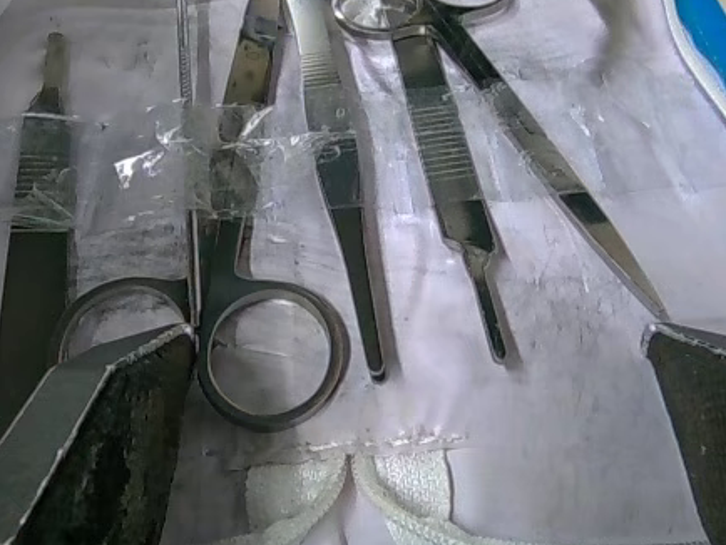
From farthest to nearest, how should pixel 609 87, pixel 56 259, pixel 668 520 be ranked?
pixel 609 87 → pixel 56 259 → pixel 668 520

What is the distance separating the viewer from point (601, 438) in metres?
0.09

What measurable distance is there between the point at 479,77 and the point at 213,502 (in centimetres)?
9.9

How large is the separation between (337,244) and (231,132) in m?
0.04

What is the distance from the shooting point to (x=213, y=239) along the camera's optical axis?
11.2 cm

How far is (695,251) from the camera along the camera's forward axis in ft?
0.36

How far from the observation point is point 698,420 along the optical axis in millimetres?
86

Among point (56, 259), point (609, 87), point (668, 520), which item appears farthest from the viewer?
point (609, 87)

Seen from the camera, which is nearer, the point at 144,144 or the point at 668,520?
the point at 668,520

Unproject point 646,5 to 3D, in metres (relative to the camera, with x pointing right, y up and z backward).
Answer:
(0.066, 0.062, -0.156)

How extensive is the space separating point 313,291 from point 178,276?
0.89 inches

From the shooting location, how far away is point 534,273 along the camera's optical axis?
108mm

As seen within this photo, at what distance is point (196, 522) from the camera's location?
0.09 meters

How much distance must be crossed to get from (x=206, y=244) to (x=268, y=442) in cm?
3.7

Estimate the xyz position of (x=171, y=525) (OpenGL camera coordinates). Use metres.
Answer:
(-0.025, -0.034, -0.085)

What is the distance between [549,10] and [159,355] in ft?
0.40

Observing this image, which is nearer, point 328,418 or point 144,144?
point 328,418

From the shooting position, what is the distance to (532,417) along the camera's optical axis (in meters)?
0.09

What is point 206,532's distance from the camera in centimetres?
8.5

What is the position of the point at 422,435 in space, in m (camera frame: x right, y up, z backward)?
(0.008, -0.023, -0.092)

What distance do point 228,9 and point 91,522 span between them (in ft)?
0.42

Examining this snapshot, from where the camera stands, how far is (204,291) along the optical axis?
0.11 metres

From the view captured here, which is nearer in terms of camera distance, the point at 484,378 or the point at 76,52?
the point at 484,378
